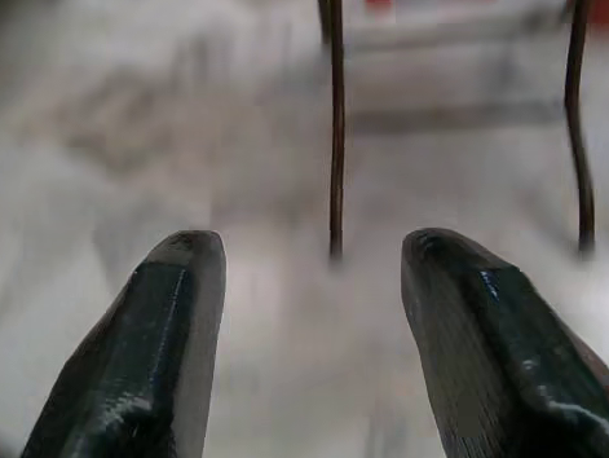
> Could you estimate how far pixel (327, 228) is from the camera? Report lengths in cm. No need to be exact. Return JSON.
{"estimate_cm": 97}
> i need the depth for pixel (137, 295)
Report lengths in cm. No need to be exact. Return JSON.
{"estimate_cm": 7}
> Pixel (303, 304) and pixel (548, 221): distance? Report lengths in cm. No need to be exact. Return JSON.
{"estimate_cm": 45}
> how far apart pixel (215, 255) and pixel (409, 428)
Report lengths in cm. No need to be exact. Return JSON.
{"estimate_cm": 78}
